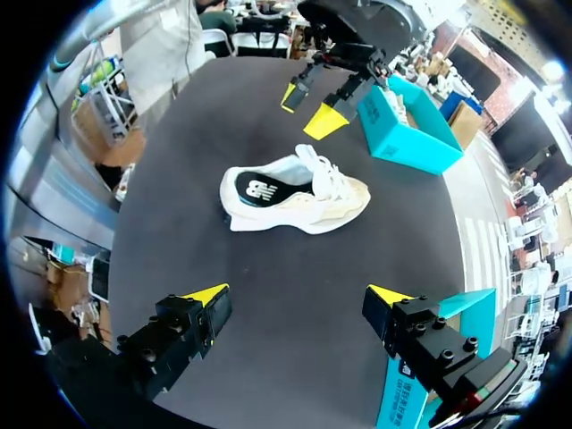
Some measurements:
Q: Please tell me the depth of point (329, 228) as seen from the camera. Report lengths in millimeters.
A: 359
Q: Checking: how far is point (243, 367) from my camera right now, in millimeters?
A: 258
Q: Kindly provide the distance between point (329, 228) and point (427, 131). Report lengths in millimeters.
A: 597
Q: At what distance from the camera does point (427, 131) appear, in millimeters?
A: 545
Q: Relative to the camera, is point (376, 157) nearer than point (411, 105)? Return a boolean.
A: true
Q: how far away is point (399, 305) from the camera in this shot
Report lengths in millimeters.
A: 70
